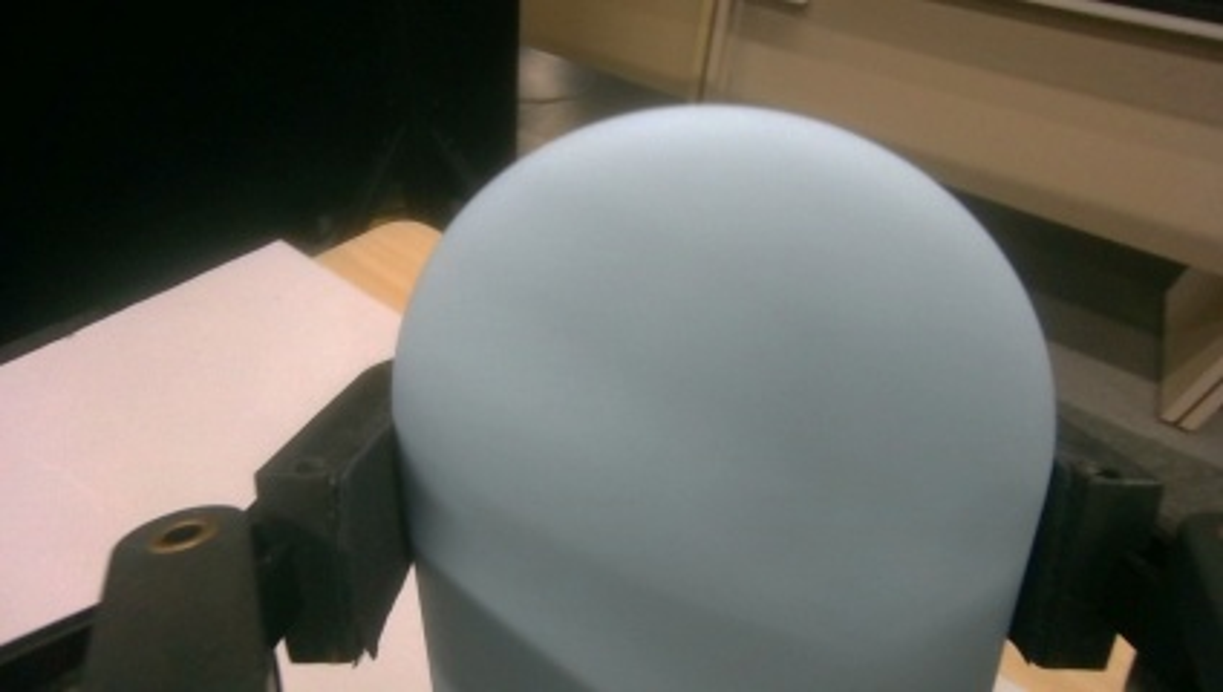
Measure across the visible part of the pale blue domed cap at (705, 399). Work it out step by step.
Physical span: about 7.5 cm
Edges: (396, 399), (1054, 399)
Span in pixels = 1054 - 396 = 658 px
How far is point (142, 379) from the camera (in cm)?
32.2
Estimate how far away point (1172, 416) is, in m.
1.29
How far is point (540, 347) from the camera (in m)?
0.07
